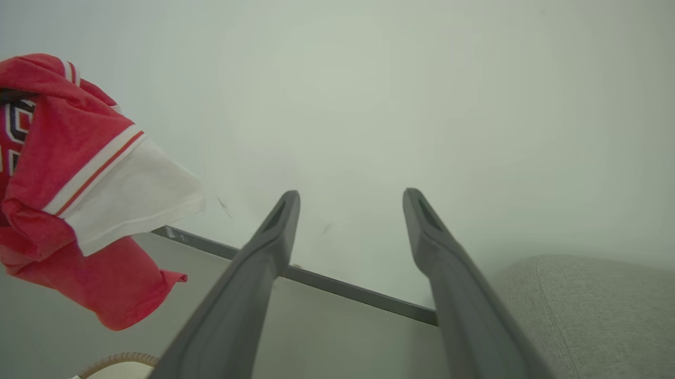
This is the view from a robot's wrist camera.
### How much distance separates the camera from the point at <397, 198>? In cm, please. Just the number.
37.7

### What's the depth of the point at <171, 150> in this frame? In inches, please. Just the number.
17.7

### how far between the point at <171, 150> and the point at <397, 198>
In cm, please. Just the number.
39.7

